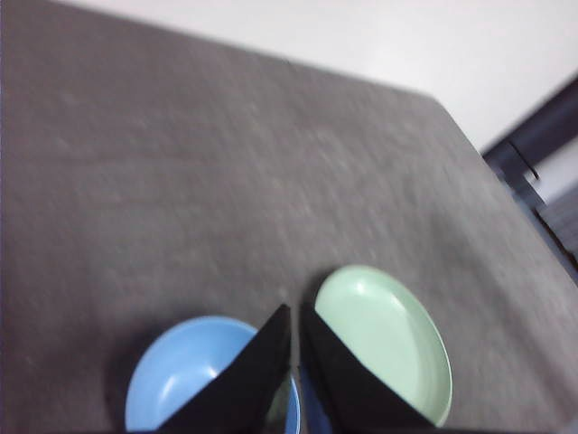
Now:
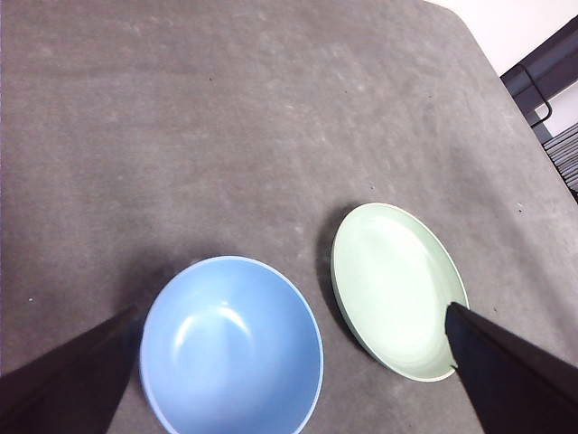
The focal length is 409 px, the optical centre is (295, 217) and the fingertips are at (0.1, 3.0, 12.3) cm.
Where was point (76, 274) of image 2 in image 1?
[71, 337]
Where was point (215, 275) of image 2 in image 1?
[199, 336]
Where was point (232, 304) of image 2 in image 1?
[214, 365]
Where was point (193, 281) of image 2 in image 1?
[178, 342]
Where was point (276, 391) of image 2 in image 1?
out of view
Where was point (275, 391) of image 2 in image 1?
out of view
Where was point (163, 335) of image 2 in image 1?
[148, 394]
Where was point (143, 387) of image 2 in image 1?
out of view
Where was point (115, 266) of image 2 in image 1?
[107, 329]
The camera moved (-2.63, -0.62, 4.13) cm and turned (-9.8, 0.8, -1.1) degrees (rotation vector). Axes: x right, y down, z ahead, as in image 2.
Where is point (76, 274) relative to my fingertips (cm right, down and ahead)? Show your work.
In image 1: (71, 337)
Lens distortion: small
Corrected for the turn = (71, 337) rotated by (9.8, -0.8, 1.1) degrees = (70, 260)
Disparity in y = 260 - 274 = -14 px
Pixels from centre = 260 - 217 = 43 px
Depth = (focal length * move down - pixels from centre * move ahead) / disparity = (409 * (-0.62) - 43 * 4.13) / (-14) = (-253.58 - 177.59) / (-14) = -431.17 / (-14) = 30.8 cm
Right of the camera = (x - centre x) * depth / focal length = (76 - 295) * 30.8 / 409 = -16.5 cm
Down from the camera = (y - centre y) * depth / focal length = (274 - 217) * 30.8 / 409 = 4.3 cm
Offset = (right, down, depth) - fingertips = (-16.5, 4.3, 30.8) - (0.1, 3.0, 12.3) = (-16.6, 1.3, 18.5) cm
Between the fingers? no
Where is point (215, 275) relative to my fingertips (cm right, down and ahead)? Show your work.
In image 1: (199, 336)
Lens distortion: small
Corrected for the turn = (199, 336) rotated by (9.8, -0.8, 1.1) degrees = (195, 261)
Disparity in x = 195 - 215 = -20 px
Pixels from centre = 195 - 295 = -100 px
Depth = (focal length * move right - pixels from centre * move ahead) / disparity = (409 * (-2.63) - (-100) * 4.13) / (-20) = (-1075.67 - (-413)) / (-20) = -662.67 / (-20) = 33.1 cm
Right of the camera = (x - centre x) * depth / focal length = (215 - 295) * 33.1 / 409 = -6.5 cm
Down from the camera = (y - centre y) * depth / focal length = (275 - 217) * 33.1 / 409 = 4.7 cm
Offset = (right, down, depth) - fingertips = (-6.5, 4.7, 33.1) - (0.1, 3.0, 12.3) = (-6.6, 1.7, 20.8) cm
Between the fingers? no
